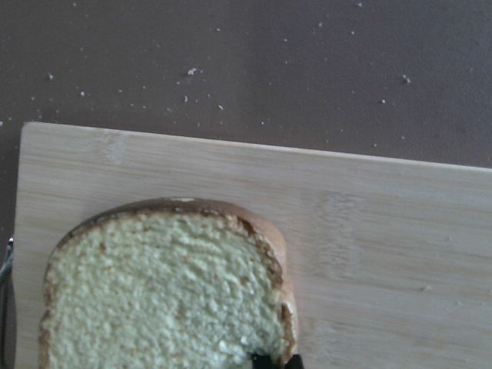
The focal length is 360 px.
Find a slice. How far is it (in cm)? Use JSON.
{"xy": [163, 282], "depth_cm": 14.6}
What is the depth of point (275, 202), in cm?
16.1
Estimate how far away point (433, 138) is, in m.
0.163
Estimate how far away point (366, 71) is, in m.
0.167
